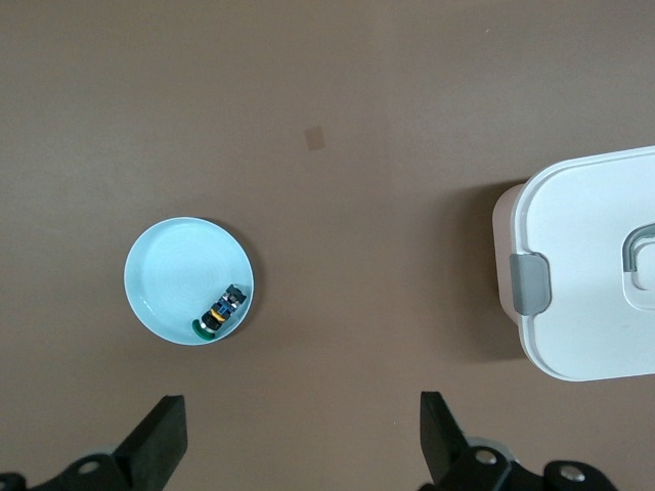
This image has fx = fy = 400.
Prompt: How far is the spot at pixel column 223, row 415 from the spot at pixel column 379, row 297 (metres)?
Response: about 0.300 metres

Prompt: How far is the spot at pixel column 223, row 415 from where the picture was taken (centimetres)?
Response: about 60.2 centimetres

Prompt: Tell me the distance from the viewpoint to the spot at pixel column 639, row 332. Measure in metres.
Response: about 0.410 metres

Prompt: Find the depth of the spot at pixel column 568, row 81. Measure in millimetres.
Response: about 520 millimetres

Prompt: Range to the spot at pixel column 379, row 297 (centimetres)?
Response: about 56.9 centimetres

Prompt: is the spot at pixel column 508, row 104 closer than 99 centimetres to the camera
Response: yes

